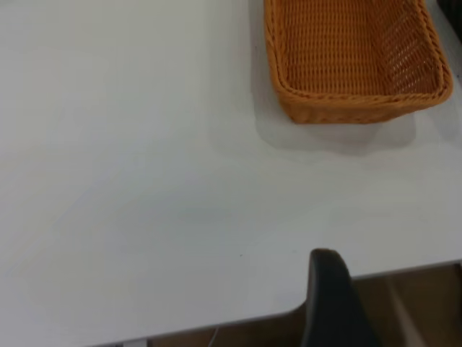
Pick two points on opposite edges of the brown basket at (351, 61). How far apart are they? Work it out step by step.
Real span ≈ 19.5 cm
Opposite edges: (269, 61), (445, 61)
Span in the image = 445 − 269 = 176 px
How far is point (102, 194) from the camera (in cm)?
49.7
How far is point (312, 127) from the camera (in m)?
0.555
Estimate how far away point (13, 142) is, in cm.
52.1
